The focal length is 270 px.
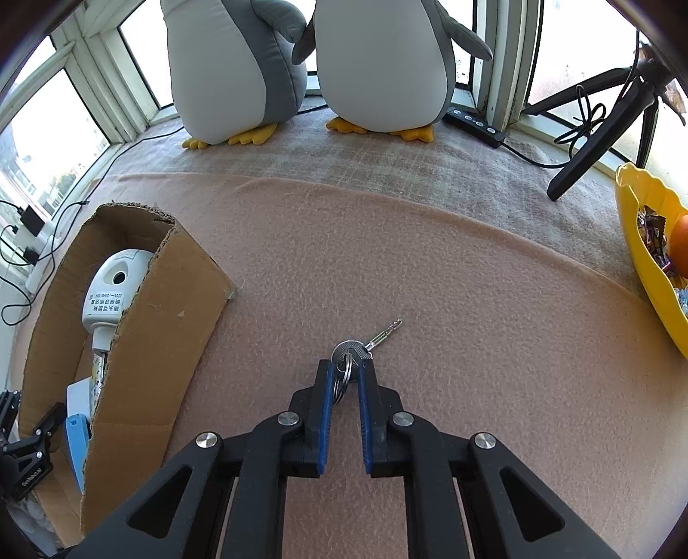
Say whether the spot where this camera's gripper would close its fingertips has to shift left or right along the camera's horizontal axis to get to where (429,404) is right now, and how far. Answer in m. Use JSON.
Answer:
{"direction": "right", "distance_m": 0.039}

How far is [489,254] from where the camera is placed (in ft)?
0.48

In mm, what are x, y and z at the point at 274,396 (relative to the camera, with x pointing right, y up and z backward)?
(-36, -50, -127)

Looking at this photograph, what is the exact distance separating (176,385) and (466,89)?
0.38 metres

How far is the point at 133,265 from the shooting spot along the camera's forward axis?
106 millimetres

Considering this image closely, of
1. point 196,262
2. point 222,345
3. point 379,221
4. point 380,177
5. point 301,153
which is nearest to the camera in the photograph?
point 196,262

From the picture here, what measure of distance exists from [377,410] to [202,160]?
0.31 metres

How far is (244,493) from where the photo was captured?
4.7 centimetres

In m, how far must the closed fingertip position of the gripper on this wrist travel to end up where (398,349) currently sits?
0.03

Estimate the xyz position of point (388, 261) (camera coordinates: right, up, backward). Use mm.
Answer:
(25, 21, -152)

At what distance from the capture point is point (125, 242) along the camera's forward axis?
183mm

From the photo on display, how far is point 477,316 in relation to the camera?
0.428 ft

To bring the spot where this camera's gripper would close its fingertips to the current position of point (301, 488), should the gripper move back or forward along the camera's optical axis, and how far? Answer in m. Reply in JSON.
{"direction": "back", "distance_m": 0.024}

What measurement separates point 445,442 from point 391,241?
118mm

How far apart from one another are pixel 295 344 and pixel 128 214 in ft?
0.49

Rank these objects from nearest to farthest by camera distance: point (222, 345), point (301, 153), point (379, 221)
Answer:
point (222, 345), point (379, 221), point (301, 153)

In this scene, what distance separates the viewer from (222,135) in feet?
0.77

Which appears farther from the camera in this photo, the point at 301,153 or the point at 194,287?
the point at 301,153

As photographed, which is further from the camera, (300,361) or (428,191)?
(428,191)

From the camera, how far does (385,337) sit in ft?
0.44

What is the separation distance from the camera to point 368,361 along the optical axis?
11.4 cm

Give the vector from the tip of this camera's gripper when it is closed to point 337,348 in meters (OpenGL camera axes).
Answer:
(-0.005, 0.011, -0.004)

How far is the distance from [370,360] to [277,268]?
8.3 centimetres

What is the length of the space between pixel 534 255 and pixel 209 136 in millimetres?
342

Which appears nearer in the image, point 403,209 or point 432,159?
point 403,209

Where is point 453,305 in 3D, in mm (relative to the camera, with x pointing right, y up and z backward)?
(59, -4, -135)

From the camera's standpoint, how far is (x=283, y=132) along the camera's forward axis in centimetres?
24.0
